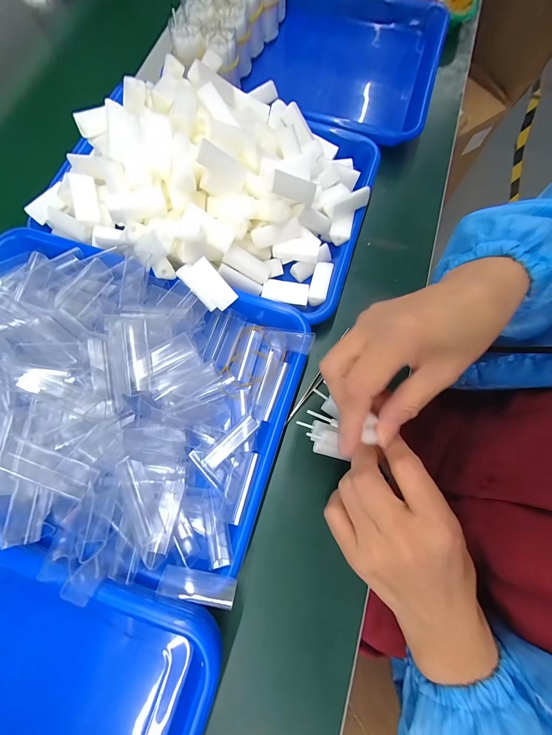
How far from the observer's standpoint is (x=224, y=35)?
0.330 meters

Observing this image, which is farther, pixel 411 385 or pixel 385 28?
pixel 385 28

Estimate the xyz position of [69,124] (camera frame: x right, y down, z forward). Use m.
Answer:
(-1.093, -1.286, 1.565)

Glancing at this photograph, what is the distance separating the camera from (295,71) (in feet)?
1.452

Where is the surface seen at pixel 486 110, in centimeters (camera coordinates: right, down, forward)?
(48.1, -58.8, 67.8)

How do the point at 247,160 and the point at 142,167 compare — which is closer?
the point at 142,167

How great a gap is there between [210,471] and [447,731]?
219mm

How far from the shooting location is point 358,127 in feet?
1.133

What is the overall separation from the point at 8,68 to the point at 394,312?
223.6 cm

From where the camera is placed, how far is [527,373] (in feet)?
0.798

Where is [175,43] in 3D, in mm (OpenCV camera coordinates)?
(-115, -373, 341)

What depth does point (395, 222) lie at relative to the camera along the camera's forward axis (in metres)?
0.346

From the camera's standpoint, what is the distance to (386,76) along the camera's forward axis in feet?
1.602

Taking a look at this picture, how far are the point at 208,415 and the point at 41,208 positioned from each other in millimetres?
268

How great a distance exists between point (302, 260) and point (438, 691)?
34.6 cm

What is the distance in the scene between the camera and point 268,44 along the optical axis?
418 millimetres

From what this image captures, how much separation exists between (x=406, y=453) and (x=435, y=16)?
60.0 centimetres

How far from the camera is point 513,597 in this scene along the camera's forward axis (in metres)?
0.190

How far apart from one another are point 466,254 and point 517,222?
33 millimetres

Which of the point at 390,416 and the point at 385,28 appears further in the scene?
the point at 385,28

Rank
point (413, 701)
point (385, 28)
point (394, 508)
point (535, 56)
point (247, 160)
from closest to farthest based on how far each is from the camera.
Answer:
1. point (394, 508)
2. point (413, 701)
3. point (247, 160)
4. point (385, 28)
5. point (535, 56)

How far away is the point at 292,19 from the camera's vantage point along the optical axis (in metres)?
0.415

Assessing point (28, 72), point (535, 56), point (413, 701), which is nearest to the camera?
point (413, 701)
